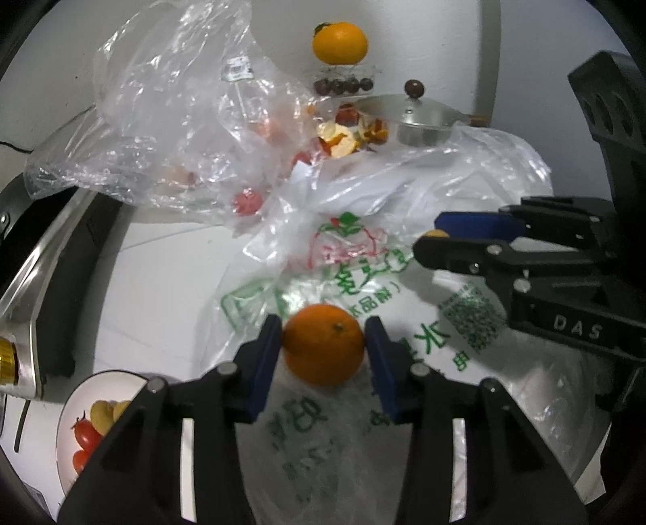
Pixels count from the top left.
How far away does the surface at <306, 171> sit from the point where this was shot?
Approx. 14.8 cm.
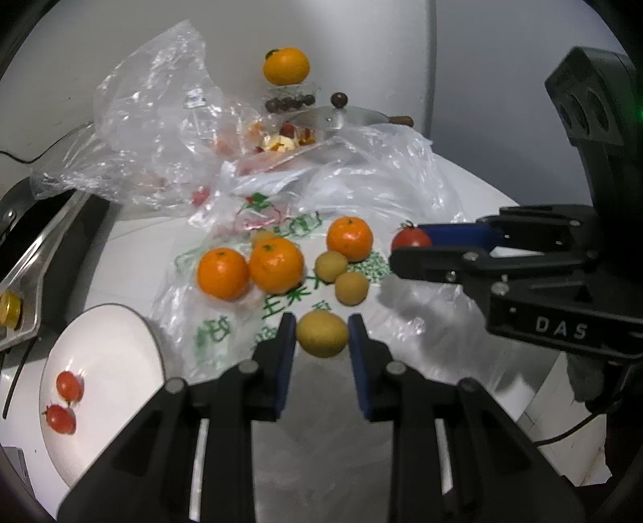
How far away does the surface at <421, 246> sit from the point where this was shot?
Approx. 12.2 cm.
